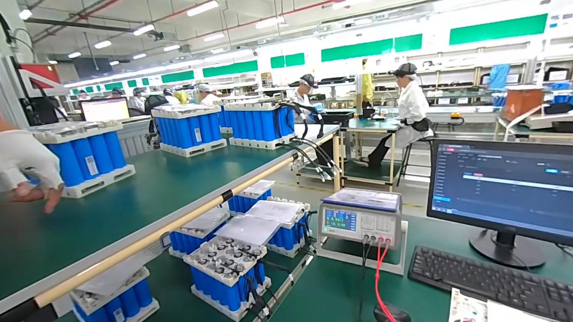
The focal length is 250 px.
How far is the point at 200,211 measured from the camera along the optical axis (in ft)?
1.886

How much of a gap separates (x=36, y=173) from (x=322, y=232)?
26.86 inches

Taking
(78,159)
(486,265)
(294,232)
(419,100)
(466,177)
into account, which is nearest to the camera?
(78,159)

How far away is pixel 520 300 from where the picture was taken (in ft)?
1.968

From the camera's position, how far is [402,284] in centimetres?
70.8

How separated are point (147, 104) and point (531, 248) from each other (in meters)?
2.145

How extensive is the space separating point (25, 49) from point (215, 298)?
1.518 meters

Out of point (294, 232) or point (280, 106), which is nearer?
point (280, 106)

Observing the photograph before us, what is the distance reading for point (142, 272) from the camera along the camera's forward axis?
80.7cm

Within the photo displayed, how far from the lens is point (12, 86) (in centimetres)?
102.9

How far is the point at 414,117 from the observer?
2.599 meters

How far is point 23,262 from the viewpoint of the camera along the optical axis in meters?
0.572

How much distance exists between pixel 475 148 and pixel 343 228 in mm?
471

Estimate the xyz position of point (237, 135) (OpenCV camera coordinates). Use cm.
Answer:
(-19.4, -10.0, 98.3)

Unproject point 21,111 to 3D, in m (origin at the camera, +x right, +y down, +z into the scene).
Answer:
(-1.141, -0.213, 1.072)

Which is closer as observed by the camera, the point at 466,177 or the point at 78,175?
the point at 78,175

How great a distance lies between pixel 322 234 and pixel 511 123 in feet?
7.840

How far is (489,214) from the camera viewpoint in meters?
0.767

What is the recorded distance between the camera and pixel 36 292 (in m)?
0.353

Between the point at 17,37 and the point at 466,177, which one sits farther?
the point at 17,37

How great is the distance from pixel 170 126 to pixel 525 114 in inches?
108.06

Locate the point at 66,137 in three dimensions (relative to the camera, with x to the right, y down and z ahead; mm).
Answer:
(-517, -56, 584)

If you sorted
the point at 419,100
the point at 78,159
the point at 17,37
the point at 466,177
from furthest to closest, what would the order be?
the point at 419,100 → the point at 17,37 → the point at 466,177 → the point at 78,159
